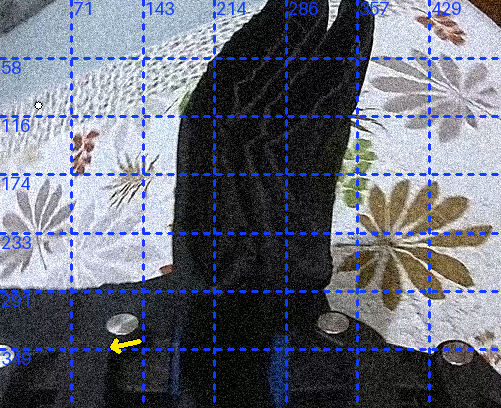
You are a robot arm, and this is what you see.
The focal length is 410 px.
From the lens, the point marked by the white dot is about seventy-five centimetres away.
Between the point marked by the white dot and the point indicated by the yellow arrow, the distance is eighty-two centimetres.
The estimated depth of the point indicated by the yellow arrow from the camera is seven centimetres.
